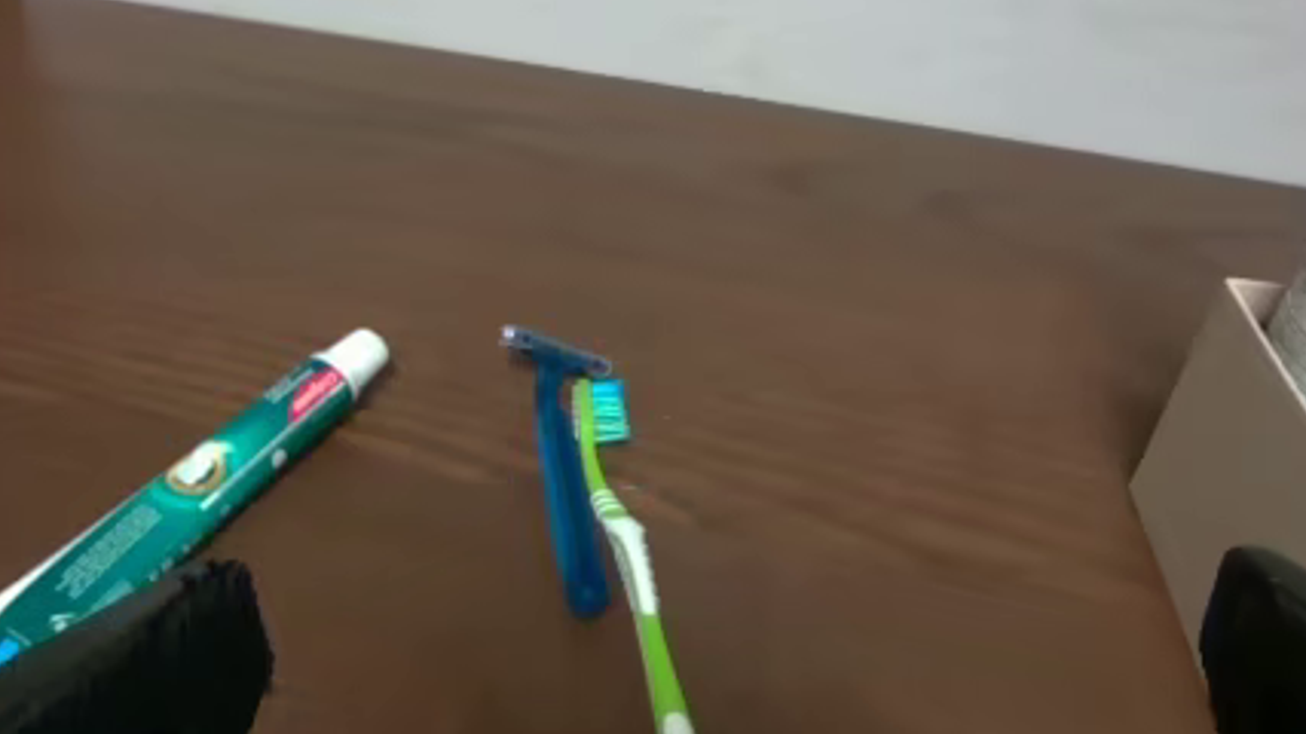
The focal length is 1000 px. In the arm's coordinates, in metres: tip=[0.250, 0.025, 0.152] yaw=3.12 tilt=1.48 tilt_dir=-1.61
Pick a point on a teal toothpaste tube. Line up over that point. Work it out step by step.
Teal toothpaste tube: at (157, 527)
Where the gripper would land: below the image
Error right in the image ≈ -0.140 m
Error up in the image ≈ 0.136 m
Image right, in the arm's axes = (cos(yaw), sin(yaw)) = (cos(3.12), sin(3.12)) = (-1.000, 0.022)
Image up, in the arm's axes = (-sin(yaw), cos(yaw)) = (-0.022, -1.000)
Move = error right * image right + error up * image up = -0.140 * (-1.000, 0.022) + 0.136 * (-0.022, -1.000) = (0.137, -0.139) m
Target = tip + move = (0.250, 0.025) + (0.137, -0.139) = (0.387, -0.114) m
Length of the move = sqrt(0.137^2 + (-0.139)^2) = 0.195 m
Lined up to begin with (within 0.02 m)? 0.195 >= 0.02, so no
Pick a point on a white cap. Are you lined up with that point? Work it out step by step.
White cap: at (359, 353)
Where the gripper would land: below the image
Error right in the image ≈ -0.105 m
Error up in the image ≈ 0.214 m
Image right, in the arm's axes = (cos(yaw), sin(yaw)) = (cos(3.12), sin(3.12)) = (-1.000, 0.022)
Image up, in the arm's axes = (-sin(yaw), cos(yaw)) = (-0.022, -1.000)
Move = error right * image right + error up * image up = -0.105 * (-1.000, 0.022) + 0.214 * (-0.022, -1.000) = (0.100, -0.216) m
Target = tip + move = (0.250, 0.025) + (0.100, -0.216) = (0.350, -0.191) m
Length of the move = sqrt(0.100^2 + (-0.216)^2) = 0.238 m
Lined up (within 0.02 m)? 0.238 >= 0.02, so no
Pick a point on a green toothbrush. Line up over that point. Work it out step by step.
Green toothbrush: at (597, 392)
Where the gripper would land: below the image
Error right in the image ≈ -0.021 m
Error up in the image ≈ 0.215 m
Image right, in the arm's axes = (cos(yaw), sin(yaw)) = (cos(3.12), sin(3.12)) = (-1.000, 0.022)
Image up, in the arm's axes = (-sin(yaw), cos(yaw)) = (-0.022, -1.000)
Move = error right * image right + error up * image up = -0.021 * (-1.000, 0.022) + 0.215 * (-0.022, -1.000) = (0.016, -0.215) m
Target = tip + move = (0.250, 0.025) + (0.016, -0.215) = (0.266, -0.190) m
Length of the move = sqrt(0.016^2 + (-0.215)^2) = 0.216 m
Lined up to begin with (within 0.02 m)? 0.216 >= 0.02, so no
